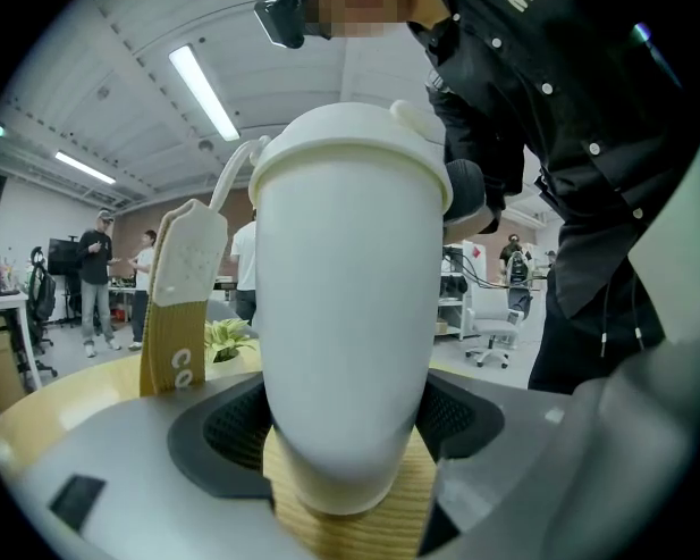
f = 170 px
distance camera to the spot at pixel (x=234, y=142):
188 cm.
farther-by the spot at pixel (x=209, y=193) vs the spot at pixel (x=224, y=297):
43 cm.
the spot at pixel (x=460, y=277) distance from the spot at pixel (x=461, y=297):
34 cm.
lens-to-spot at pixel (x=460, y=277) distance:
250 cm.
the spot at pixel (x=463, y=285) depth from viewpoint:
246 cm.
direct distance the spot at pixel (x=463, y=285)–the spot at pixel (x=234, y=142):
416 cm.
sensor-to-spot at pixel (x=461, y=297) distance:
257 cm.
